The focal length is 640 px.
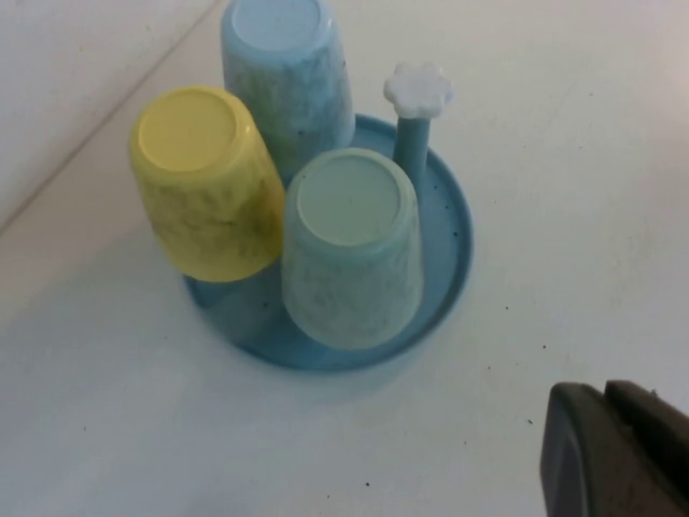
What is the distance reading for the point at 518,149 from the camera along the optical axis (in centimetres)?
45.6

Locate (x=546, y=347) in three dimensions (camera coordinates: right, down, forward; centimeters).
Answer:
(12.2, 5.3, 39.5)

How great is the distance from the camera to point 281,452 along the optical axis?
1.228 ft

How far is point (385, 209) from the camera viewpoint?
0.286 m

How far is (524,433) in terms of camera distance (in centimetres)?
37.5

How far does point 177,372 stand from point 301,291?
125 mm

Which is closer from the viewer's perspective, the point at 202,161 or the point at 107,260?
the point at 202,161

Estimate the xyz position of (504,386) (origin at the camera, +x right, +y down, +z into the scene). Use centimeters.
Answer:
(9.4, 7.5, 38.6)

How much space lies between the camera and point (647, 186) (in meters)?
0.440

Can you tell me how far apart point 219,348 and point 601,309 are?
239 mm

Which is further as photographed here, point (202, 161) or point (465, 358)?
point (465, 358)

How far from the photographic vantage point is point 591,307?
405 millimetres

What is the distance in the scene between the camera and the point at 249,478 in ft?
1.212

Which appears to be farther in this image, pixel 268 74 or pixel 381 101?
pixel 381 101

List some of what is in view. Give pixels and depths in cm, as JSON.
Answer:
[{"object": "green cup", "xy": [352, 246], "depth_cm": 28.0}]

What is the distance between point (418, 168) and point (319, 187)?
0.325ft

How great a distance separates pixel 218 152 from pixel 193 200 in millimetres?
25

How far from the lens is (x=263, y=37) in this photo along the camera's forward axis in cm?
32.1
